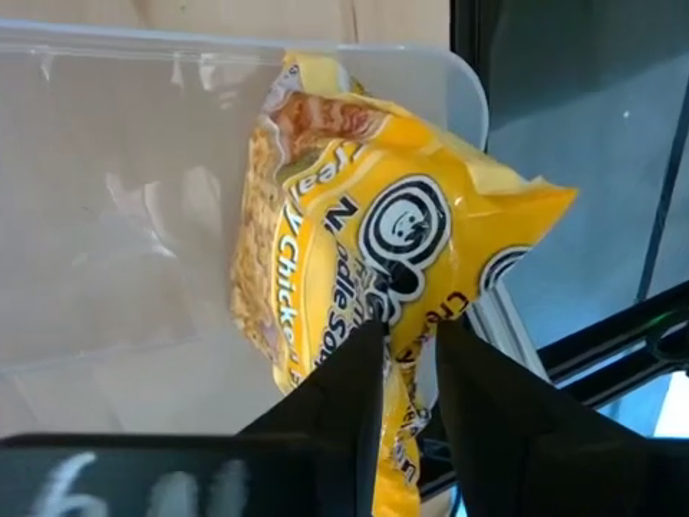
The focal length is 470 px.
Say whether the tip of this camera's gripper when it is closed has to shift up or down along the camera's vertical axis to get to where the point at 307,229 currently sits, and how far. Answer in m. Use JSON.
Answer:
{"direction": "up", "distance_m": 0.029}

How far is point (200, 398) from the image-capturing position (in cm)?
23.4

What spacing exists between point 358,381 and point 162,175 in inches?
5.67

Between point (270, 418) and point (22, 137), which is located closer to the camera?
point (270, 418)

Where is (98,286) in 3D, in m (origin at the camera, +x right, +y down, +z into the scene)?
(-0.099, 0.011, 0.194)

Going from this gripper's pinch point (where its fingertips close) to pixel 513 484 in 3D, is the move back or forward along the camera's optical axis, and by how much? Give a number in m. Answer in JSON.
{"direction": "back", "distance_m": 0.047}

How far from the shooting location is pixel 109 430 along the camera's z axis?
222 millimetres

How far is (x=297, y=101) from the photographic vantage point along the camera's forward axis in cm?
15.5

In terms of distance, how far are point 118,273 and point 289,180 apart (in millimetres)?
91

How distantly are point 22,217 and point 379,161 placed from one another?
0.14m

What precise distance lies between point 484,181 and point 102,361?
7.10 inches

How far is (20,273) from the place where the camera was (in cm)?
18.0

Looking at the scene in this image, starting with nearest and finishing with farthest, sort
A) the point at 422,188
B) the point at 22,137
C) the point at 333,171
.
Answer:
1. the point at 422,188
2. the point at 333,171
3. the point at 22,137

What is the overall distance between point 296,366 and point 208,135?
0.315 ft

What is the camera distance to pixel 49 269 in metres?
0.18

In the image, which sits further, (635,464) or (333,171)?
(333,171)

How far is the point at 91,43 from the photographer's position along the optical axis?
16.0 centimetres

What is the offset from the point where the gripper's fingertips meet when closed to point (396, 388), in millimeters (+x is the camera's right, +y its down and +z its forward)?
(-3, 14, 11)

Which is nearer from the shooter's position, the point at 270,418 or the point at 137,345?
the point at 270,418

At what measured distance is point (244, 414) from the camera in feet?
0.82

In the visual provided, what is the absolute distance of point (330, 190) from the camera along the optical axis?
0.434 feet

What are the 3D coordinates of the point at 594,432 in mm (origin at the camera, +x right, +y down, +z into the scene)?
(32, 22, 57)

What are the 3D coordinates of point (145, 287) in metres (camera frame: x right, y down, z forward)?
(-0.084, 0.012, 0.201)

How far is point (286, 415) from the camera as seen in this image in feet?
0.21

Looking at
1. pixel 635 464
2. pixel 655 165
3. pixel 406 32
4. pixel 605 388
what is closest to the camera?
pixel 635 464

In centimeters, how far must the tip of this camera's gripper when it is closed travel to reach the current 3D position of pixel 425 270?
1.7

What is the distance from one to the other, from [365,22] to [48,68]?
11.6 centimetres
